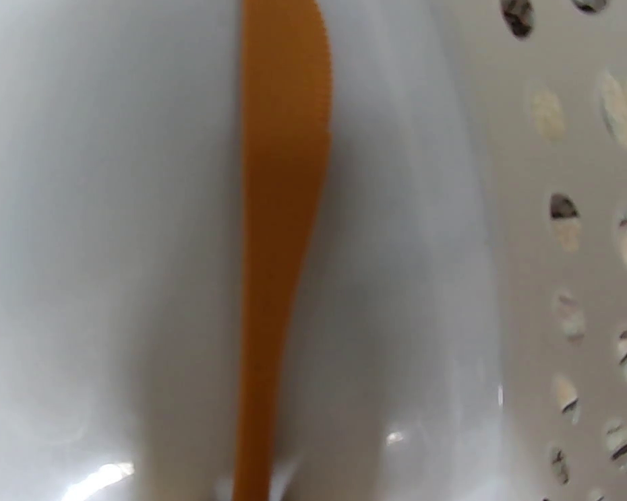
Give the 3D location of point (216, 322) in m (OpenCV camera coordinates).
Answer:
(-0.016, 0.012, 0.075)

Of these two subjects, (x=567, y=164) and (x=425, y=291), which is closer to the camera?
(x=567, y=164)

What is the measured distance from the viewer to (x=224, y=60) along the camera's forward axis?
66 millimetres

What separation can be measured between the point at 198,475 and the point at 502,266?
0.231 feet

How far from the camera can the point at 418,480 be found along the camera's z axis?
0.086 m

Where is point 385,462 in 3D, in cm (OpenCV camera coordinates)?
(1.6, 4.2, 8.4)

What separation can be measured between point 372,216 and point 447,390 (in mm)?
37

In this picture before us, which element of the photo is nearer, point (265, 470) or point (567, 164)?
point (567, 164)

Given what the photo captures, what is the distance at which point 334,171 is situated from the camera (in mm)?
71

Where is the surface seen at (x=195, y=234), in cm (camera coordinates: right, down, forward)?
(-1.9, -0.3, 7.1)

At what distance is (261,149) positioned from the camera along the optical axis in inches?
2.64

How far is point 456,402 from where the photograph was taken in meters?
0.082

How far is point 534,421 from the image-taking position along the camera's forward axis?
74mm

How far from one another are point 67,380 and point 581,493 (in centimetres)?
9.7

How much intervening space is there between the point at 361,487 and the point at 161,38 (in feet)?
0.306

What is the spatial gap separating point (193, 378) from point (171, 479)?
0.085 ft

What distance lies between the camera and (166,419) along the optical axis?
0.078 metres

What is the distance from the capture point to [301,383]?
78 mm

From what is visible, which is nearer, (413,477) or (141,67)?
(141,67)

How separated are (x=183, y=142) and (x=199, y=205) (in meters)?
0.010

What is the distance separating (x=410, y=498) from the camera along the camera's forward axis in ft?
0.285
